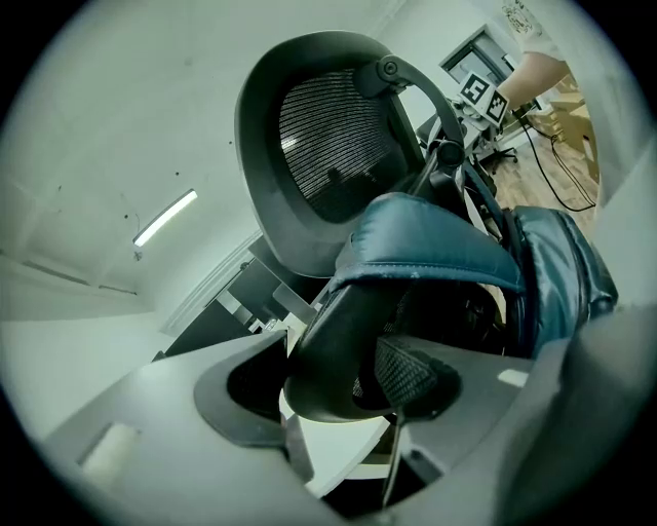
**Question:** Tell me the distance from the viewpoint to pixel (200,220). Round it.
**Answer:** 83 inches

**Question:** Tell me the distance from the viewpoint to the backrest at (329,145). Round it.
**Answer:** 4 inches

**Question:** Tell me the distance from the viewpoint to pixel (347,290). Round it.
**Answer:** 3 inches

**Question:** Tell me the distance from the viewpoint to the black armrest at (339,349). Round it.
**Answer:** 3 inches

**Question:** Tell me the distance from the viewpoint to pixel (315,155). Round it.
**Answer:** 4 inches

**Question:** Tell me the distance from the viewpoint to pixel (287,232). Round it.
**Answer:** 5 inches

